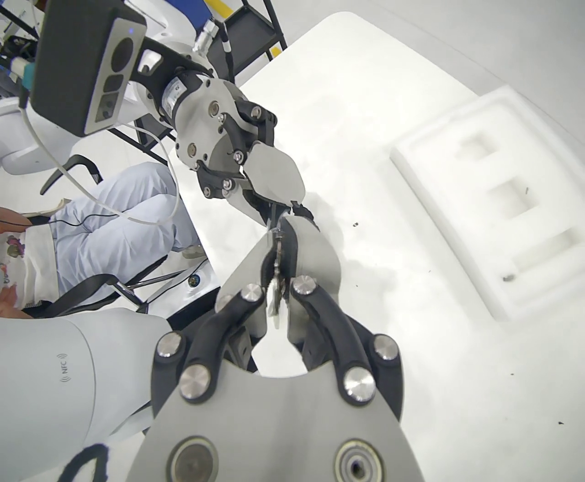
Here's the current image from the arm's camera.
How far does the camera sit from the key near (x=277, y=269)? about 12 centimeters
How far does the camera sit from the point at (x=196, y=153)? about 18 centimeters
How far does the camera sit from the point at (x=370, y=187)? about 39 centimeters
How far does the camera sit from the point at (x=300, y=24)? about 143 centimeters
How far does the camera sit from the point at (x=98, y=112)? about 11 centimeters
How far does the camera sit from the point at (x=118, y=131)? about 85 centimeters
